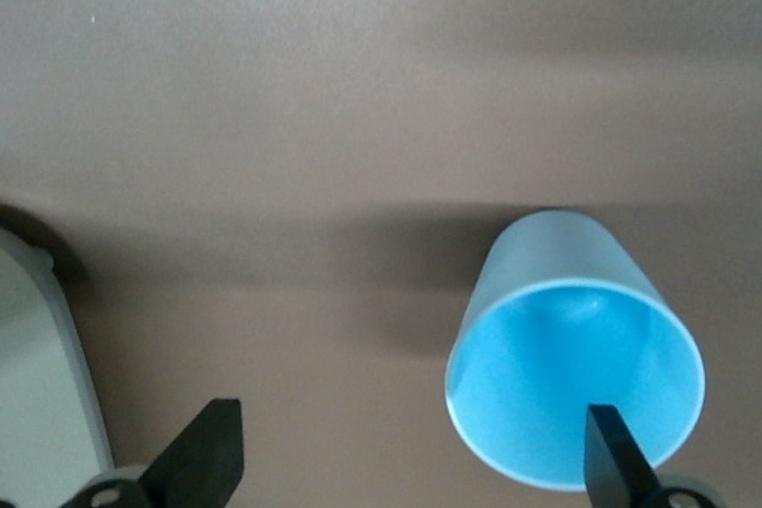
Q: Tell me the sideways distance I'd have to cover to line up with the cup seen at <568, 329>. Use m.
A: right: 0.062 meters
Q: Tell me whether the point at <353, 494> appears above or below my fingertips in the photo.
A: below
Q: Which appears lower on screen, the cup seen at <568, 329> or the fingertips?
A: the fingertips
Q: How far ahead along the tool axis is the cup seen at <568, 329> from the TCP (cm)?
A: 9.3 centimeters
